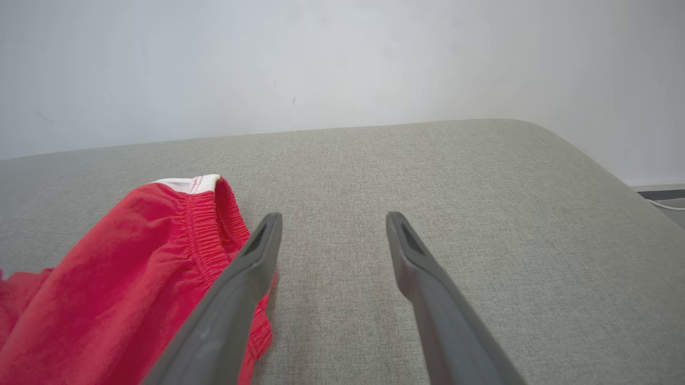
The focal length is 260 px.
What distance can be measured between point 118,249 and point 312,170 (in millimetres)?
187

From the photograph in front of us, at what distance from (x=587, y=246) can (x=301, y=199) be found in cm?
24.5

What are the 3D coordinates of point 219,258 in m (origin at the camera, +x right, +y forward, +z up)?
(-0.070, 0.151, -0.039)

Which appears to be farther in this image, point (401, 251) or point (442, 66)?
point (442, 66)

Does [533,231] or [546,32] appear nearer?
[533,231]

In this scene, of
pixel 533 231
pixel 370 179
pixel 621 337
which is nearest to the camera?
pixel 621 337

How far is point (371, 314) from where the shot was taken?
6.70 inches

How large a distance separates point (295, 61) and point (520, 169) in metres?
0.40

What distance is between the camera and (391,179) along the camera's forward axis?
0.893ft

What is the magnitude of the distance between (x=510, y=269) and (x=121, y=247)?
9.70 inches

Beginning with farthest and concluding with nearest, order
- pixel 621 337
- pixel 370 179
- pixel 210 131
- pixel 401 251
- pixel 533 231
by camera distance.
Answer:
pixel 210 131 → pixel 370 179 → pixel 533 231 → pixel 621 337 → pixel 401 251

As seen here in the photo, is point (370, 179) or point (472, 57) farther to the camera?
point (472, 57)

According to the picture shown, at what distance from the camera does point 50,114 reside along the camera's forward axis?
0.53 metres

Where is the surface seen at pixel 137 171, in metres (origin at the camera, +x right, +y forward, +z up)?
(-0.247, 0.315, 0.024)

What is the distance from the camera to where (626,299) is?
6.70 inches

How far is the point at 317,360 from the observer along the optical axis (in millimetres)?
154

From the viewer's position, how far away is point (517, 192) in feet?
0.84

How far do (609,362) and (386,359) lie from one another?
0.428 feet

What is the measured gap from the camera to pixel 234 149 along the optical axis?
0.35 m

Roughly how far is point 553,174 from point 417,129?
0.570 ft

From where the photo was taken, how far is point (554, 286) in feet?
0.59

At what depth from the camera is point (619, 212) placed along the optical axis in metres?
0.24

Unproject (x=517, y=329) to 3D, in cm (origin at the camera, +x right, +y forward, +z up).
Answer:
(11.0, 16.0, -8.6)
